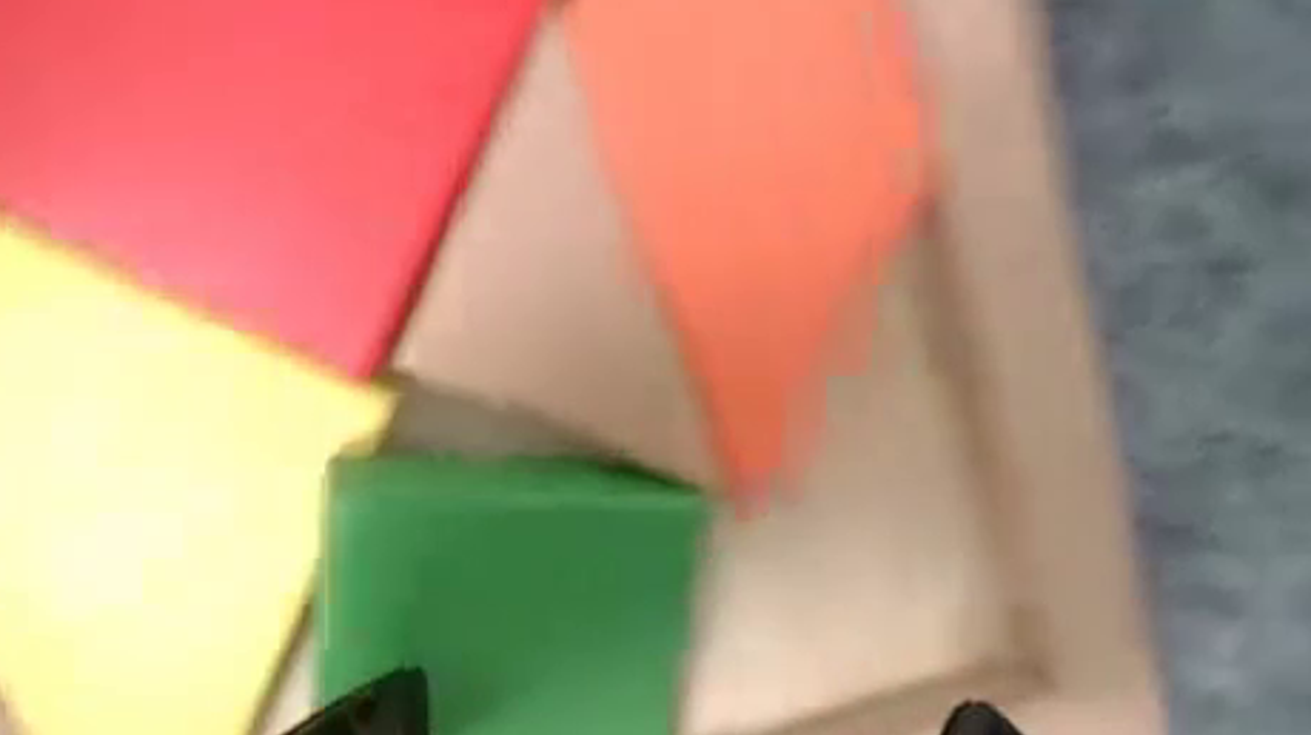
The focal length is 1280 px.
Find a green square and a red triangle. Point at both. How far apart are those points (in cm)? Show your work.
Green square: at (508, 631), depth ≈ 12.4 cm
Red triangle: at (226, 61), depth ≈ 11.3 cm
Gap in the image plane ≈ 5.7 cm
Depth gap = 12.4 − 11.3 = 1.1 cm
Distance = √(gap in the image plane² + depth gap²) = √(5.7² + 1.1²) = 5.8 cm
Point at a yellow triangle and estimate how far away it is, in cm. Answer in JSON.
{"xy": [55, 485], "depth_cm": 12.8}
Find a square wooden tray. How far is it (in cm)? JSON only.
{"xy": [1078, 545], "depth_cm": 12.5}
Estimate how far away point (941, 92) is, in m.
0.111
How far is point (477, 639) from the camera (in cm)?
12.4
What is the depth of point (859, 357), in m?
0.127
